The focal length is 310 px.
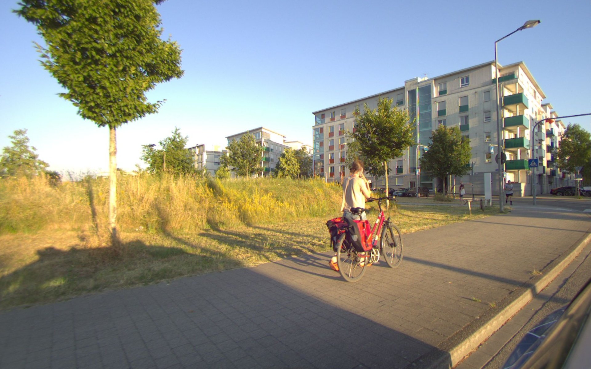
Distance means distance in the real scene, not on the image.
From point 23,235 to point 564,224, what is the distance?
50.6 ft

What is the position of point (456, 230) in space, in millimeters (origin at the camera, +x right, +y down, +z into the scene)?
(4733, 1377, 8791)

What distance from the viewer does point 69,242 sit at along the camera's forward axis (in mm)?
6470

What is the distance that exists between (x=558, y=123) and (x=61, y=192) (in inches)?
3670

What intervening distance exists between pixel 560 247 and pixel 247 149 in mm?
26222

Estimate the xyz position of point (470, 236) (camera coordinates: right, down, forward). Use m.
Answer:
(4.59, 1.38, 7.86)

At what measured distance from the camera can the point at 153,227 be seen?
8.27 m

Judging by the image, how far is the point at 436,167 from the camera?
88.7 ft

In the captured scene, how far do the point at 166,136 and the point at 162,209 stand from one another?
89.4 ft

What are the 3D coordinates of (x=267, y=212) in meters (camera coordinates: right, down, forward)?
(-0.88, 1.12, 11.34)

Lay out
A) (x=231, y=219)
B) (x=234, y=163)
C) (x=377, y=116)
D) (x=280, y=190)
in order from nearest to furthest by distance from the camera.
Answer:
(x=231, y=219)
(x=377, y=116)
(x=280, y=190)
(x=234, y=163)

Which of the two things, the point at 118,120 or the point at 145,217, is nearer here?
the point at 118,120

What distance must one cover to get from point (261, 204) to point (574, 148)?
48075mm

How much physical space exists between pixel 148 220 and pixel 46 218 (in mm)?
2193

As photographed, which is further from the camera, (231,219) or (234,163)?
(234,163)

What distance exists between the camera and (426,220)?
11.6 m

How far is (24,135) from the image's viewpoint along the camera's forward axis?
2829cm

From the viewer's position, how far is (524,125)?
136ft

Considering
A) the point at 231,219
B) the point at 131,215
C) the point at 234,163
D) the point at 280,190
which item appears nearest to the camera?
the point at 131,215

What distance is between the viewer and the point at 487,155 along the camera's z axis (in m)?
43.2

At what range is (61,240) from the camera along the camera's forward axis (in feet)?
21.5

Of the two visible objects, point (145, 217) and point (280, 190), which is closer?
point (145, 217)

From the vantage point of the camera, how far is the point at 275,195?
14287 millimetres
